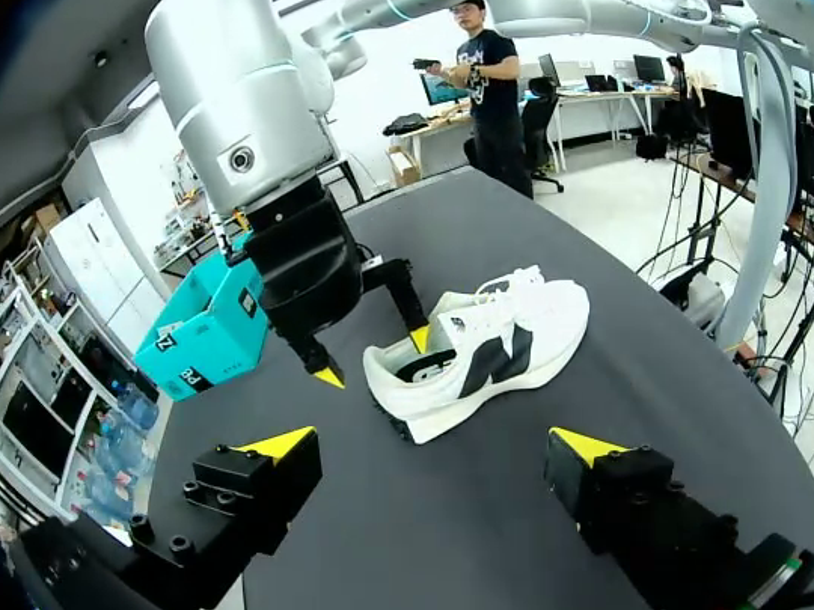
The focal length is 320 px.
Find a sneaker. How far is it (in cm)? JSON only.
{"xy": [499, 342], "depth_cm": 32.8}
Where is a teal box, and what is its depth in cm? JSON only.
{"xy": [217, 342], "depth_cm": 49.2}
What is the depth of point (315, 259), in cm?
20.0
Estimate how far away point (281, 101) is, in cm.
14.5
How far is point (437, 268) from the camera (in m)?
0.611
